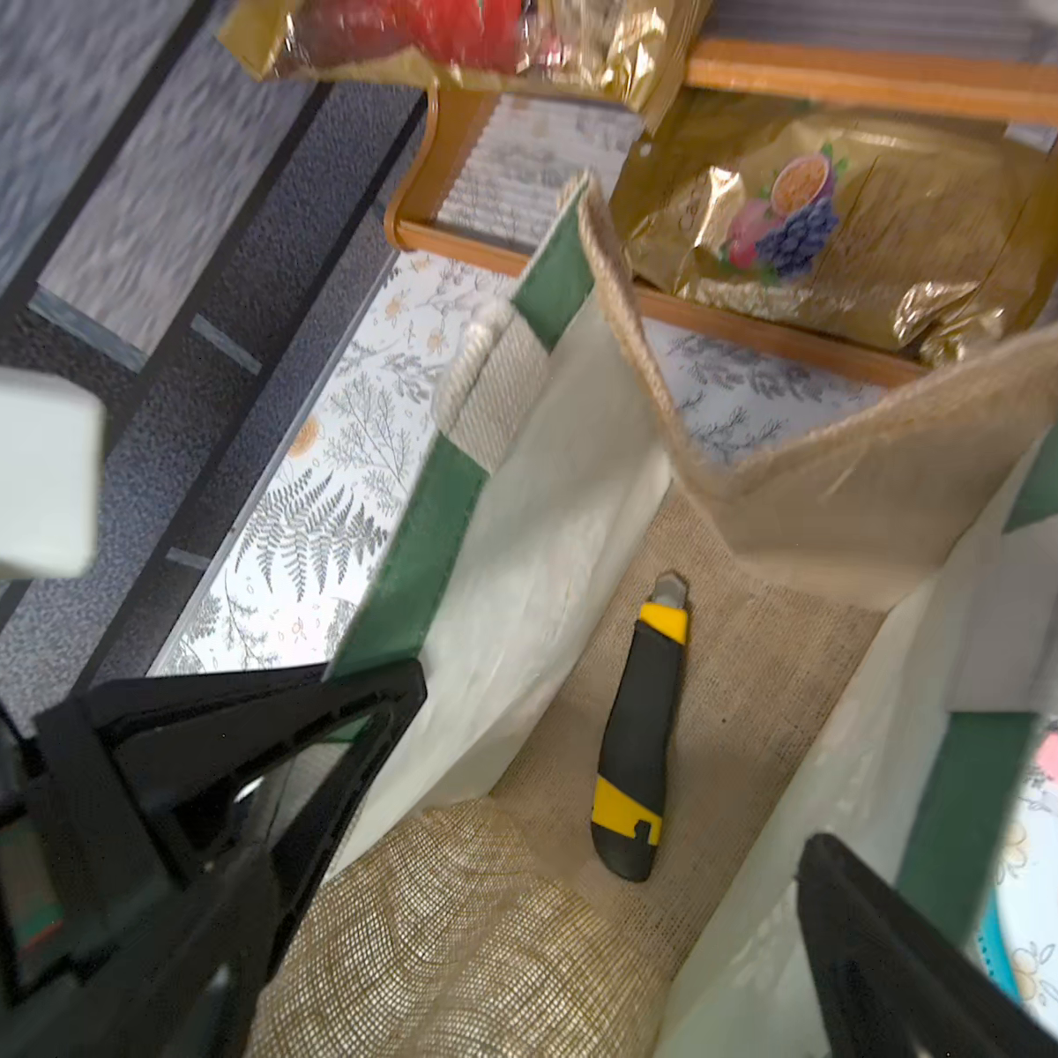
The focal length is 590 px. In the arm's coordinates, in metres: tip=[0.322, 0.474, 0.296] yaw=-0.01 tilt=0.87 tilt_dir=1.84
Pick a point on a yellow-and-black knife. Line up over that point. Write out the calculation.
Yellow-and-black knife: pixel (629, 791)
Spot straight below the gripper: (678, 804)
Error right in the image ≈ -0.024 m
Error up in the image ≈ 0.006 m
Image right, in the arm's axes = (cos(yaw), sin(yaw)) = (cos(-0.01), sin(-0.01)) = (1.000, -0.010)
Image up, in the arm's axes = (-sin(yaw), cos(yaw)) = (0.010, 1.000)
Move = error right × image right + error up × image up = -0.024 × (1.000, -0.010) + 0.006 × (0.010, 1.000) = (-0.024, 0.006) m
New position = tip + move = (0.322, 0.474) + (-0.024, 0.006) = (0.298, 0.480) m
Length of the move = √((-0.024)² + 0.006²) = 0.025 m
Lined up to begin with (within 0.02 m)? 0.025 ≥ 0.02, so no
